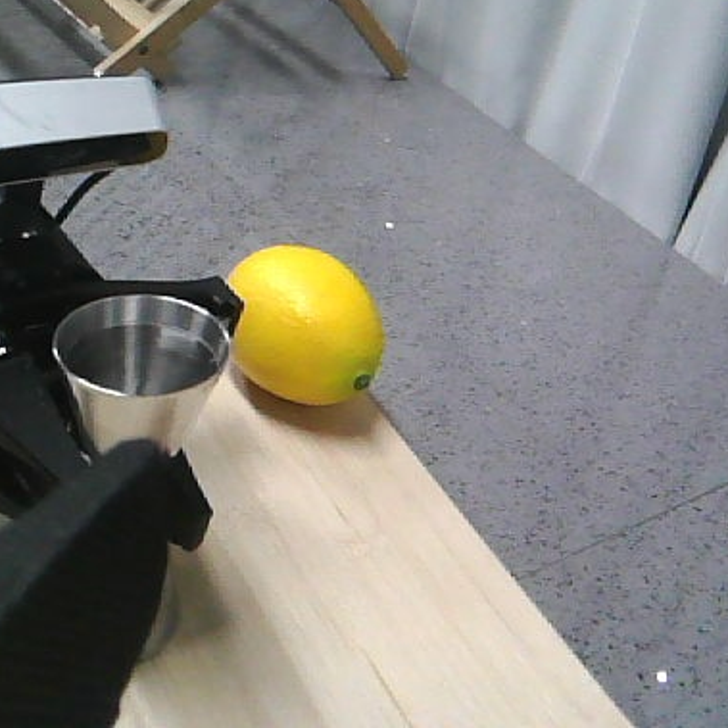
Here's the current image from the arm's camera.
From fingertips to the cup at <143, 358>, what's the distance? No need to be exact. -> 17 cm from the fingertips.
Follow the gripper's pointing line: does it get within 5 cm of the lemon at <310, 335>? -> Nope.
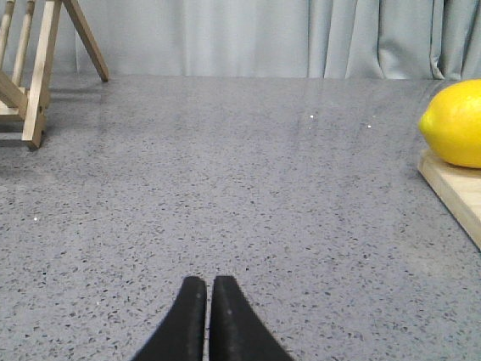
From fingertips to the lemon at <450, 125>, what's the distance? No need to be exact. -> 26 cm from the fingertips.
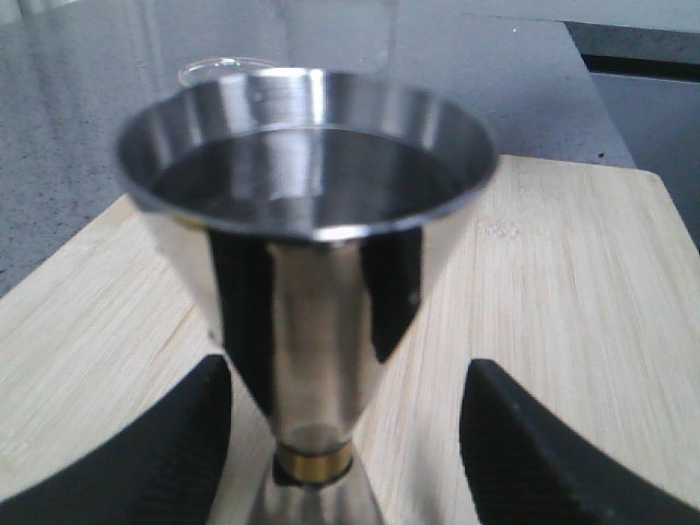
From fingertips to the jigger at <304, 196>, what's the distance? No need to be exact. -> 5 cm from the fingertips.
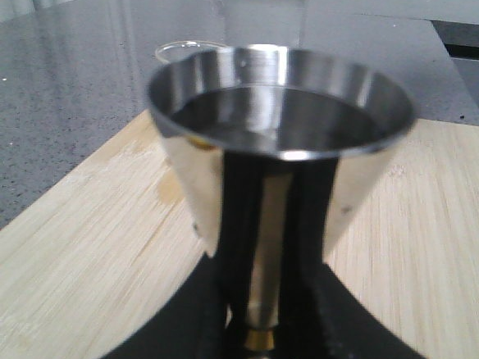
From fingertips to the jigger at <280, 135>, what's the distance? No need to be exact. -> 4 cm from the fingertips.
